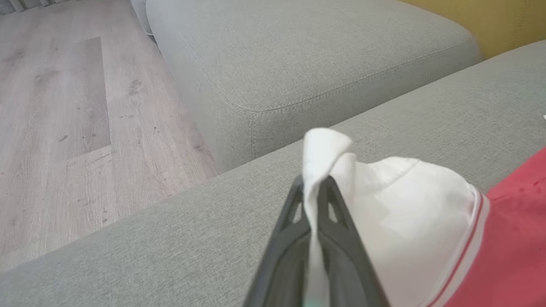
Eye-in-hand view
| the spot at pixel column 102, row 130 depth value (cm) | 112 |
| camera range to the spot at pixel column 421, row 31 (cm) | 57 |
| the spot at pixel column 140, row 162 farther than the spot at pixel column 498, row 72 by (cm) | 56 |
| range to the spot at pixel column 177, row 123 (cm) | 108 |
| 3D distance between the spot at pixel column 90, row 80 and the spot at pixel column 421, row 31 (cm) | 140 |
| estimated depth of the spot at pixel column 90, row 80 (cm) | 144 |
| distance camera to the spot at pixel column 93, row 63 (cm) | 158 |
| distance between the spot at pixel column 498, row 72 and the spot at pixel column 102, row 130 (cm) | 115 |
